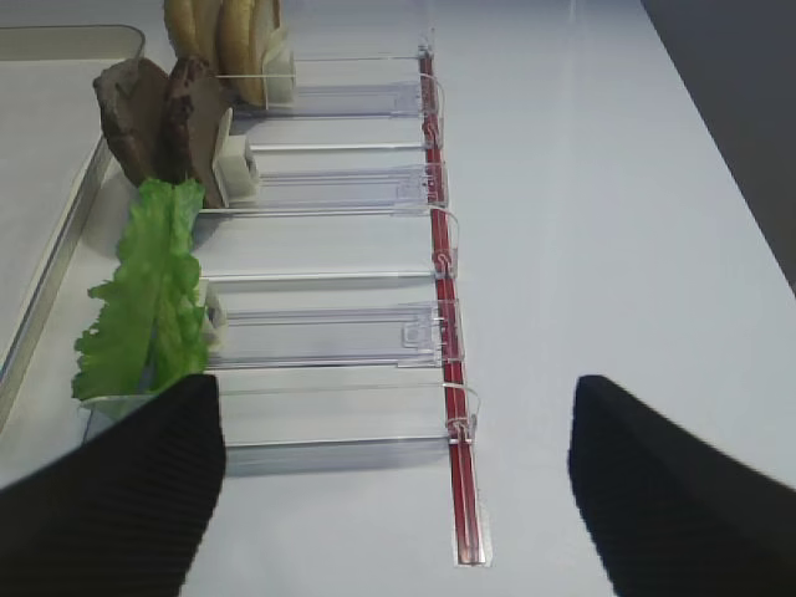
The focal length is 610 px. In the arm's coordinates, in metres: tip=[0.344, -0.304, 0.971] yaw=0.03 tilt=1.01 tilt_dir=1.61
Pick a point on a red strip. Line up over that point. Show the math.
Red strip: at (447, 323)
Going straight down, the gripper lands at: (406, 579)
Gap right in the picture ≈ 0.024 m
Gap up in the picture ≈ 0.130 m
Picture right, in the arm's axes = (cos(yaw), sin(yaw)) = (cos(0.03), sin(0.03)) = (1.000, 0.030)
Picture up, in the arm's axes = (-sin(yaw), cos(yaw)) = (-0.030, 1.000)
Move = gap right · picture right + gap up · picture up = 0.024 · (1.000, 0.030) + 0.130 · (-0.030, 1.000) = (0.020, 0.131) m
Target = tip + move = (0.344, -0.304) + (0.020, 0.131) = (0.364, -0.173) m
Length of the move = √(0.020² + 0.131²) = 0.133 m
Lined up to begin with (within 0.02 m)? 0.133 ≥ 0.02, so no
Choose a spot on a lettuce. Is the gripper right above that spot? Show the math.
Lettuce: at (149, 292)
Going straight down, the gripper lands at: (406, 579)
Gap right in the picture ≈ -0.109 m
Gap up in the picture ≈ 0.098 m
Picture right, in the arm's axes = (cos(yaw), sin(yaw)) = (cos(0.03), sin(0.03)) = (1.000, 0.030)
Picture up, in the arm's axes = (-sin(yaw), cos(yaw)) = (-0.030, 1.000)
Move = gap right · picture right + gap up · picture up = -0.109 · (1.000, 0.030) + 0.098 · (-0.030, 1.000) = (-0.112, 0.095) m
Target = tip + move = (0.344, -0.304) + (-0.112, 0.095) = (0.232, -0.209) m
Length of the move = √((-0.112)² + 0.095²) = 0.147 m
Lined up (within 0.02 m)? 0.147 ≥ 0.02, so no
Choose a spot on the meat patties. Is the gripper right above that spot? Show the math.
Meat patties: at (154, 117)
Going straight down, the gripper lands at: (406, 579)
Gap right in the picture ≈ -0.140 m
Gap up in the picture ≈ 0.226 m
Picture right, in the arm's axes = (cos(yaw), sin(yaw)) = (cos(0.03), sin(0.03)) = (1.000, 0.030)
Picture up, in the arm's axes = (-sin(yaw), cos(yaw)) = (-0.030, 1.000)
Move = gap right · picture right + gap up · picture up = -0.140 · (1.000, 0.030) + 0.226 · (-0.030, 1.000) = (-0.147, 0.222) m
Target = tip + move = (0.344, -0.304) + (-0.147, 0.222) = (0.197, -0.082) m
Length of the move = √((-0.147)² + 0.222²) = 0.266 m
Lined up (within 0.02 m)? 0.266 ≥ 0.02, so no
